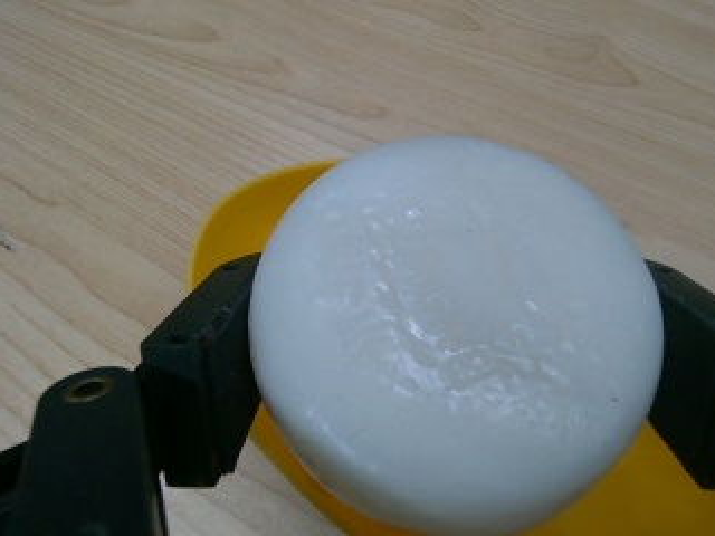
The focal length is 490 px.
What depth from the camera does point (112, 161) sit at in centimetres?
19.4

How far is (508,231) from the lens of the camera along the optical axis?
6.4 centimetres

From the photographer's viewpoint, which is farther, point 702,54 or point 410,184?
point 702,54

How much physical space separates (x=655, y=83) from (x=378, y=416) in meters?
0.19

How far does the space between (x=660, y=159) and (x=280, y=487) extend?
0.563 ft

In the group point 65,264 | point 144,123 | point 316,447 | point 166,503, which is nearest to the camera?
point 316,447

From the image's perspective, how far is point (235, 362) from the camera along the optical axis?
0.247 ft

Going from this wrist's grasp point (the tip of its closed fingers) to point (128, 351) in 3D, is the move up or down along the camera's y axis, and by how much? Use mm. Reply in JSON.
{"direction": "down", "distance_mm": 21}

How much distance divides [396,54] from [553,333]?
172 mm

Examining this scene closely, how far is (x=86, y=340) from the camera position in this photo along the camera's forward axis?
168mm

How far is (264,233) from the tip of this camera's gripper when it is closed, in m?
0.04

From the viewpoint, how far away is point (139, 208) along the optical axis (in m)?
0.18

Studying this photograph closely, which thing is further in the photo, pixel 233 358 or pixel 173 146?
pixel 173 146

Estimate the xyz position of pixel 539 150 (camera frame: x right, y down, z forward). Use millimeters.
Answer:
(68, -44, 176)

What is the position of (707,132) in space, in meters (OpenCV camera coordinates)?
(0.132, -0.051, 0.172)

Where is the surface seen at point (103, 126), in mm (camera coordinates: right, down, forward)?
(-100, -56, 201)

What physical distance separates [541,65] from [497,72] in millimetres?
19

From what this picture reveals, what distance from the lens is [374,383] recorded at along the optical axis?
58 millimetres

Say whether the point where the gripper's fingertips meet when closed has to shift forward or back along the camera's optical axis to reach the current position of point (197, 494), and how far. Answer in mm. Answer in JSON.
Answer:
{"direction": "forward", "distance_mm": 34}

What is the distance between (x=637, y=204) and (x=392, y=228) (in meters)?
0.14

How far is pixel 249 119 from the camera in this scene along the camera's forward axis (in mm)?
195

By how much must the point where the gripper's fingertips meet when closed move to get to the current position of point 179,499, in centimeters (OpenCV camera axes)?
(-7.0, 6.1, 3.4)

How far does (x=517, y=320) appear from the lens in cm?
5.9

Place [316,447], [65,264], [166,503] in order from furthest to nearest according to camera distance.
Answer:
[65,264], [166,503], [316,447]

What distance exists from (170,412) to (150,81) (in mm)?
179

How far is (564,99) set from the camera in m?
0.18

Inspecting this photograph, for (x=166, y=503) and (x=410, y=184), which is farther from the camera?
(x=166, y=503)
